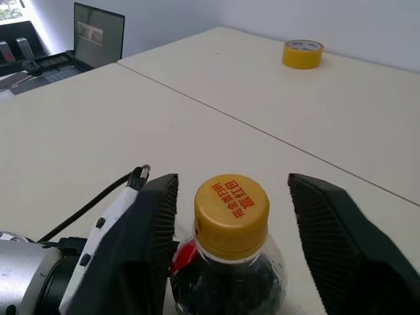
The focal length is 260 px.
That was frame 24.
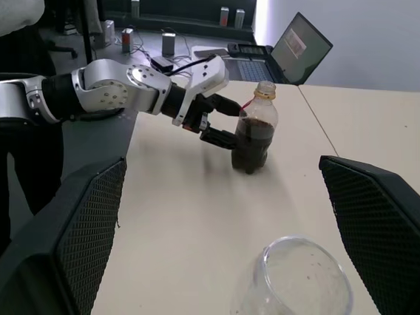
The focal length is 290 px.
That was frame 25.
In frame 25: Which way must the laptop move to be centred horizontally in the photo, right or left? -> Left.
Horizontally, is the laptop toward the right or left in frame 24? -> Left.
